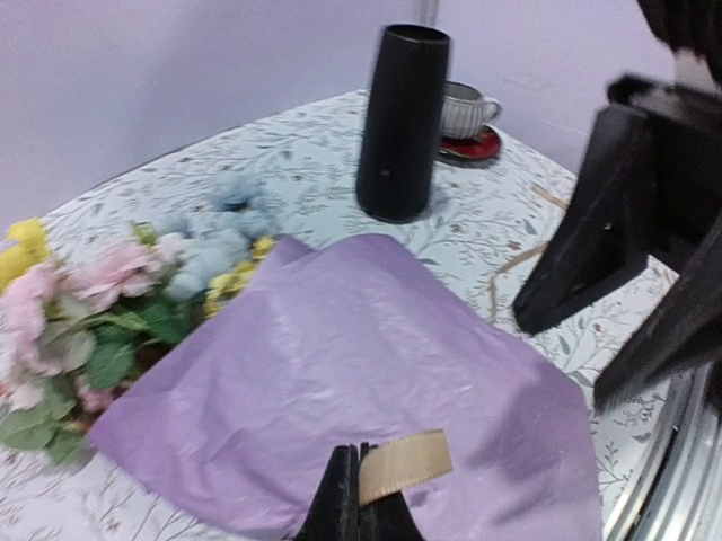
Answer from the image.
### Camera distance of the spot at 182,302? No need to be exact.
0.27 m.

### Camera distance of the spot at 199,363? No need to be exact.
0.22 m.

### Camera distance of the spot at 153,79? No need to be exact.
0.43 m.

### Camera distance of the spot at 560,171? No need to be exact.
0.57 m.

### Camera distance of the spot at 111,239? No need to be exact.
0.40 m.

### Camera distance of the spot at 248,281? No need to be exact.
0.25 m.

